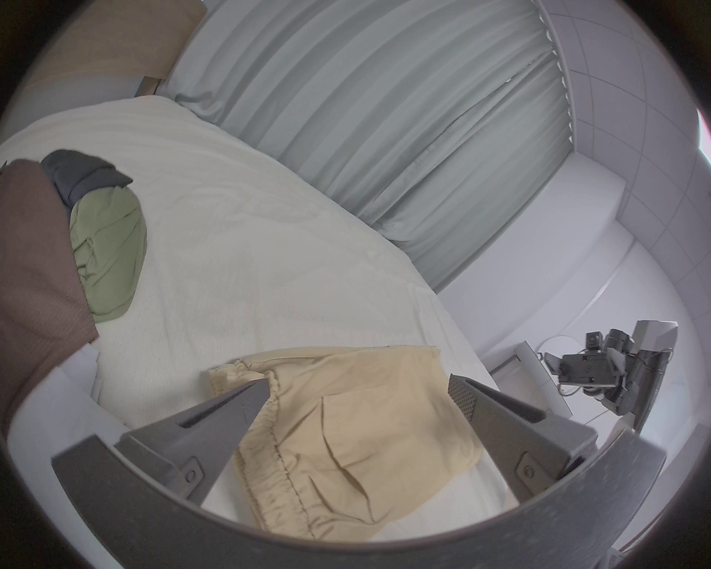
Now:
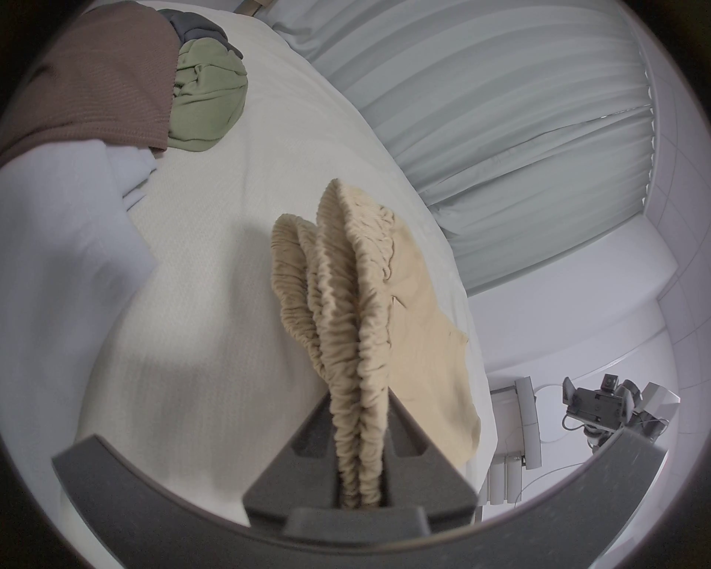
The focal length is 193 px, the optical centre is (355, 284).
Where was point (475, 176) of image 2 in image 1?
[405, 183]
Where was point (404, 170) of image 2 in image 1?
[337, 200]
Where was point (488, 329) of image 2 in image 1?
[469, 314]
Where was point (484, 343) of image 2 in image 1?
[470, 328]
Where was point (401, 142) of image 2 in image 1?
[326, 175]
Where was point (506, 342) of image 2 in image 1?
[490, 319]
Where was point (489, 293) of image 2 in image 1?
[457, 281]
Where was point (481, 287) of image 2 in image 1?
[448, 278]
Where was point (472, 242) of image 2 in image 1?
[424, 242]
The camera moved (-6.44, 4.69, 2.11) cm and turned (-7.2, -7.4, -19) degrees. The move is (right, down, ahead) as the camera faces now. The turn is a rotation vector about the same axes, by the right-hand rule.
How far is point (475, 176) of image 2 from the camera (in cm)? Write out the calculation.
Match in image 1: (405, 183)
Lens distortion: too large to triangulate
Depth ≈ 97.9 cm
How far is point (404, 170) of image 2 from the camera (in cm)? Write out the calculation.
Match in image 1: (337, 200)
Lens distortion: too large to triangulate
Depth ≈ 107.1 cm
